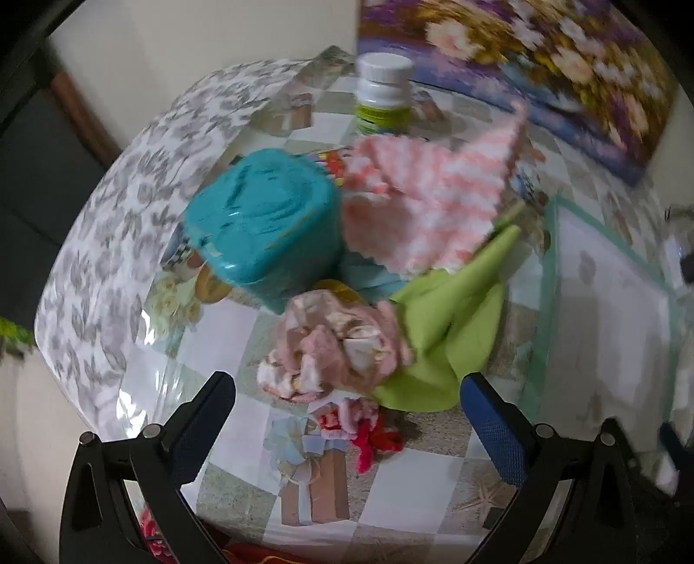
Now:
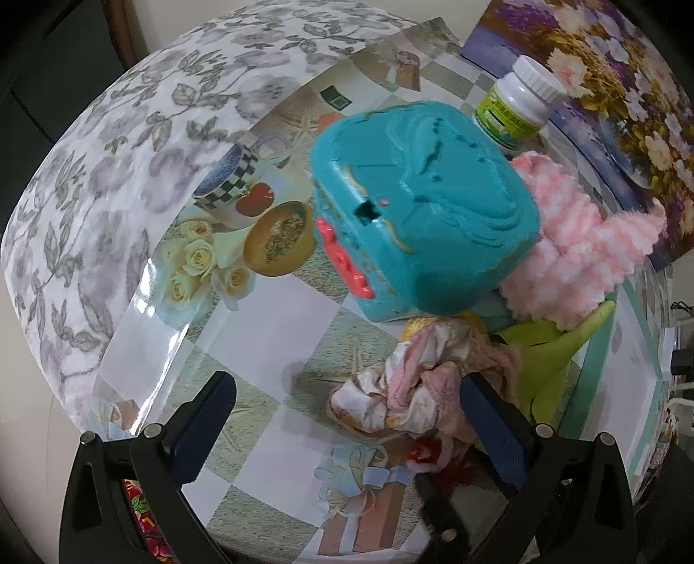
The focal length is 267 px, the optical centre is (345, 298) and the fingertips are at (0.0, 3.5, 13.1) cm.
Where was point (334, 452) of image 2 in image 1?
[274, 424]
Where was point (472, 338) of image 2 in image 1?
[328, 302]
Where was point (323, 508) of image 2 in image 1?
[276, 476]
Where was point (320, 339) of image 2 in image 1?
[249, 337]
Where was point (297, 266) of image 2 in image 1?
[228, 291]
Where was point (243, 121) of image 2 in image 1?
[185, 203]
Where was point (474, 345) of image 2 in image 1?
[331, 307]
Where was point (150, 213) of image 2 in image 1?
[138, 283]
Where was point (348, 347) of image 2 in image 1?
[269, 339]
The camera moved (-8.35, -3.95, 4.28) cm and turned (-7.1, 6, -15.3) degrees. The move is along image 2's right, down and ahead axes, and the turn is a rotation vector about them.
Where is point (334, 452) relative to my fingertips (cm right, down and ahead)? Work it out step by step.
In image 1: (274, 424)
Lens distortion: too large to triangulate
Estimated depth ~ 13.4 cm
Right of the camera ~ -0.7 cm
Down from the camera ~ 8.8 cm
Offset = (right, down, depth) - fingertips = (-0.7, 8.8, 13.4) - (0.0, 3.5, 13.1) = (-0.7, 5.3, 0.3) cm
Between the fingers? no
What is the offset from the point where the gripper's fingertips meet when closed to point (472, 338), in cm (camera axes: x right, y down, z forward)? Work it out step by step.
In image 1: (328, 302)
Lens distortion: too large to triangulate
Estimated depth ~ 11.8 cm
Right of the camera ~ 6.1 cm
Down from the camera ~ 2.0 cm
Offset = (right, down, depth) - fingertips = (6.1, 2.0, 11.8) - (0.0, 3.5, 13.1) = (6.1, -1.5, -1.3) cm
Between the fingers? no
